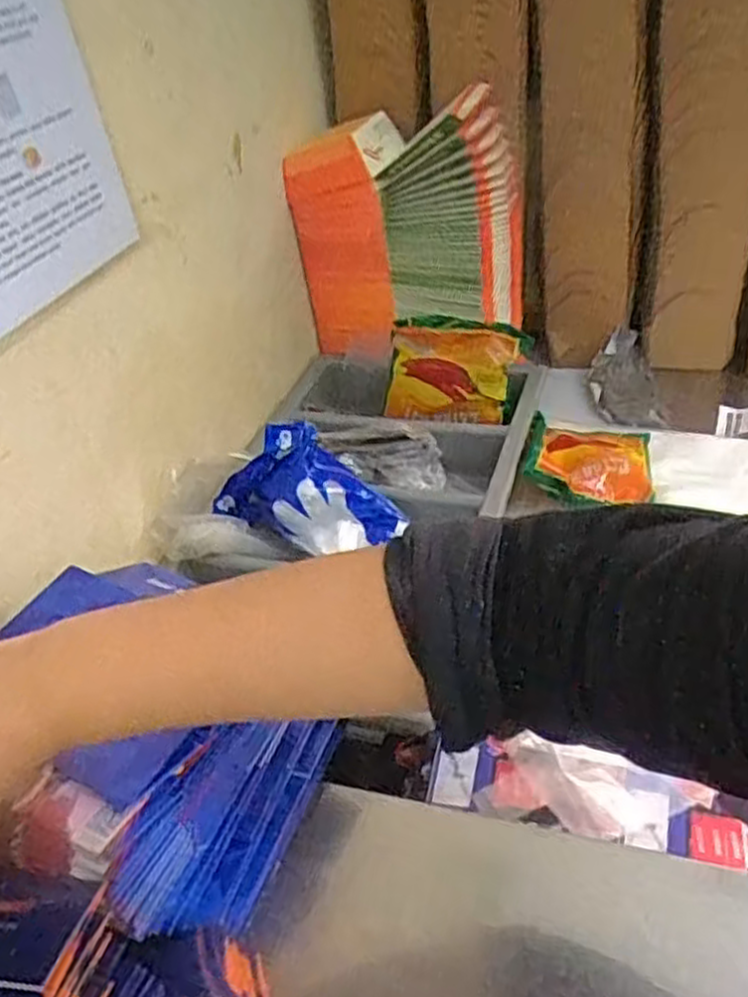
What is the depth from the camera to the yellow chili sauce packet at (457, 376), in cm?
82.5
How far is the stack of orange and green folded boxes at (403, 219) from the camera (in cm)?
86.4
